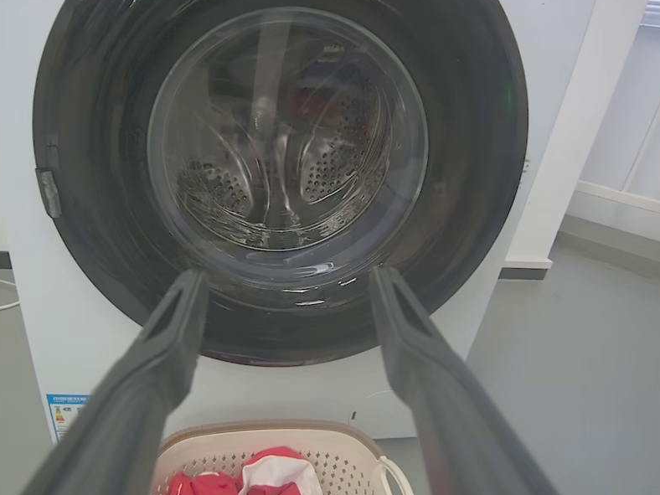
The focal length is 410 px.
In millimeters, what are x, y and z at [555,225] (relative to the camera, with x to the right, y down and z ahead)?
(718, -71, 1340)

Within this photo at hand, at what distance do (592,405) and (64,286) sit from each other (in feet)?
3.368

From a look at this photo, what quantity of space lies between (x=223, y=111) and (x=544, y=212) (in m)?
1.170

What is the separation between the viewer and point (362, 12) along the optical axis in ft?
1.248

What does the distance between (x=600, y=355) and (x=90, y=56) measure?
1241mm

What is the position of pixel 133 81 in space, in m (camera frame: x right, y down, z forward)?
(-0.187, -0.158, 0.376)

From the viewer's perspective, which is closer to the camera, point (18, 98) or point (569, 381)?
point (18, 98)

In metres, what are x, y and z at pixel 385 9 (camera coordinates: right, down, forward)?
(0.050, -0.219, 0.377)

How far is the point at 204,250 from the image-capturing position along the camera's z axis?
0.501m

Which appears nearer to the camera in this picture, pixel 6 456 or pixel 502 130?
pixel 502 130

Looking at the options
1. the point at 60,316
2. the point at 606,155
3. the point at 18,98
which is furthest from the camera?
the point at 606,155

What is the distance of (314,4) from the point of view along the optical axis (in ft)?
1.234

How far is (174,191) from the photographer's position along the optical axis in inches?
18.18

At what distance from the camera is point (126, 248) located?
0.430 m

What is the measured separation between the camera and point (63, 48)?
332 mm

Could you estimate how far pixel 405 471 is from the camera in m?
0.676

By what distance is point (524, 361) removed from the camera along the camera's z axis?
1.007 m

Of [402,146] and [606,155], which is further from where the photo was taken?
[606,155]

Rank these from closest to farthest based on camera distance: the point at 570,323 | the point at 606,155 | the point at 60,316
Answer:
the point at 60,316 → the point at 570,323 → the point at 606,155

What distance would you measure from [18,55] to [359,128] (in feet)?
1.130

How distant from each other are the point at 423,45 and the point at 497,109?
0.324 ft

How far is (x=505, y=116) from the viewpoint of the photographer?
424mm

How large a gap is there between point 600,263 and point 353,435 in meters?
1.479
